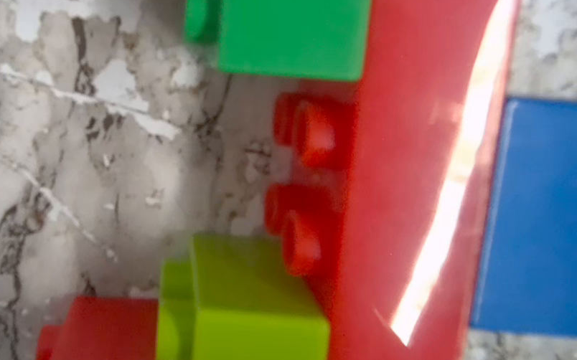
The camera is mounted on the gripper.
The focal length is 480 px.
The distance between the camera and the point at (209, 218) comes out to 10.0 cm.
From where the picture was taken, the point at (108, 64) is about 8.8 cm away.
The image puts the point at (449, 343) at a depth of 7.9 cm.
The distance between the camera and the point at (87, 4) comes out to 8.4 cm.
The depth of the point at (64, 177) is 9.1 cm.
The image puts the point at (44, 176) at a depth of 9.0 cm.
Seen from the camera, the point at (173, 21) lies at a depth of 8.9 cm.
